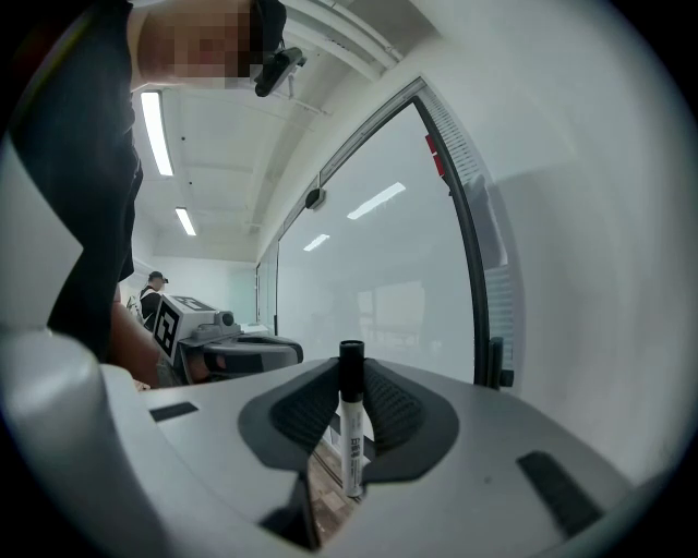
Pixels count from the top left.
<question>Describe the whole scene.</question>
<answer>A wide-angle view shows a gripper with dark jaws holding a black-capped marker in a bright white room. A large whiteboard is on the wall, and a person in dark clothes and a cap stands close by on the left near another device with a black-and-white square marker on it. Another person in a dark cap is in the background, beneath ceiling lights.</answer>
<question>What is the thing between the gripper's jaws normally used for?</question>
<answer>Writing or drawing</answer>
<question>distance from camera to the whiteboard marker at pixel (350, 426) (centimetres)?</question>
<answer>10.4 cm</answer>
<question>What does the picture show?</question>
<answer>A gripper holds a marker upright in front of a large whiteboard, with a person in dark clothing standing at the left.</answer>
